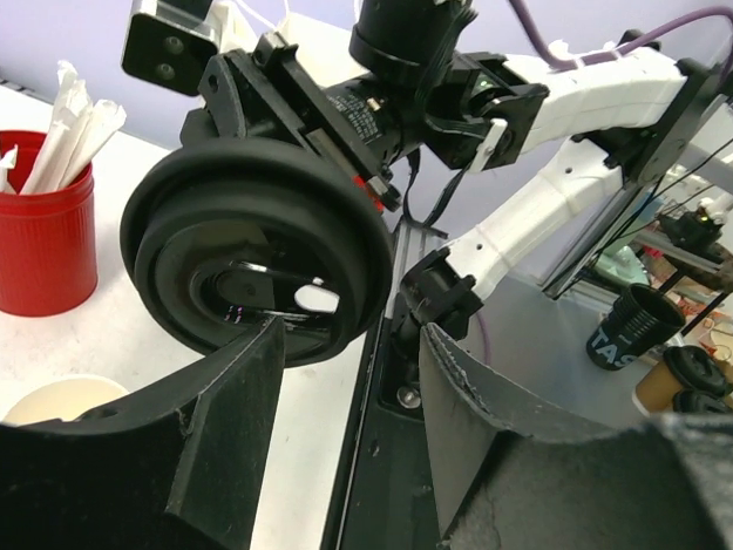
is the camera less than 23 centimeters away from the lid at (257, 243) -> Yes.
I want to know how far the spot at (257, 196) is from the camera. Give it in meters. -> Approximately 0.129 meters.
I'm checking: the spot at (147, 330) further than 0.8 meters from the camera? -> No.
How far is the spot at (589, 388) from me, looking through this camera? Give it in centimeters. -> Approximately 68.6 centimeters.
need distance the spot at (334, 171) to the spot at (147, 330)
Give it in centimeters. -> Approximately 44.1 centimeters.
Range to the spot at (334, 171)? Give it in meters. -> Approximately 0.135 meters.
